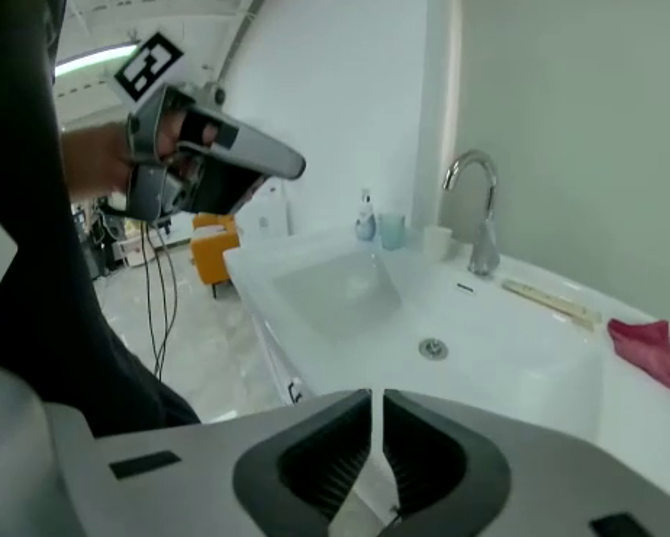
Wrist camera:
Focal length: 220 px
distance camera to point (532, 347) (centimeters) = 30
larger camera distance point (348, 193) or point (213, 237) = point (213, 237)
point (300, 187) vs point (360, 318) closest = point (360, 318)
